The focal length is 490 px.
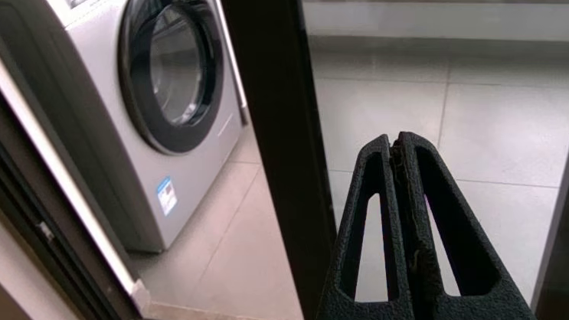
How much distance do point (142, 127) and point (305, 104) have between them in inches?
28.15

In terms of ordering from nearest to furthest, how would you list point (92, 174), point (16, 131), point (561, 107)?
point (16, 131)
point (92, 174)
point (561, 107)

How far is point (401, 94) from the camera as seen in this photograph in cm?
191.8

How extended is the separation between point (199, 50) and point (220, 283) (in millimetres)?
657

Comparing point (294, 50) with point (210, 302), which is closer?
point (294, 50)

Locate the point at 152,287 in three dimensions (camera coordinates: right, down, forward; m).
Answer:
(-0.348, 0.344, 1.382)

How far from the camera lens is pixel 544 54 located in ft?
6.347

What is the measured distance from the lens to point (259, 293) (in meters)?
1.314

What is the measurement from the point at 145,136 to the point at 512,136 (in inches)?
47.18

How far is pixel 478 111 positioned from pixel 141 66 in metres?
1.196

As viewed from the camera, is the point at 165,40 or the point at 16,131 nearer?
the point at 16,131

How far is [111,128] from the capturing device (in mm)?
1163

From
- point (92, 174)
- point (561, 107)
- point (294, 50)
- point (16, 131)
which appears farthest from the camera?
point (561, 107)

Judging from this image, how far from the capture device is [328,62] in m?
2.147

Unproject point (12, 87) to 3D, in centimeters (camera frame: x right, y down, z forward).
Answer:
(-46.8, -12.6, 93.0)

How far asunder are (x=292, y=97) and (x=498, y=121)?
1335 millimetres

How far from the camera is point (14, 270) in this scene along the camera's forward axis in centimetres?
100.9

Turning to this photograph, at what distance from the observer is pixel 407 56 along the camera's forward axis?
2109mm

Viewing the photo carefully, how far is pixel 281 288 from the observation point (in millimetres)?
1317

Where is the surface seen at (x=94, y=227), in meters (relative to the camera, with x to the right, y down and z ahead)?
(-0.404, 0.147, 1.129)

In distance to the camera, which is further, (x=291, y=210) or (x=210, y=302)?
(x=210, y=302)

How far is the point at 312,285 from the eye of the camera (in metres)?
0.852

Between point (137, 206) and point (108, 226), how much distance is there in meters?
0.119
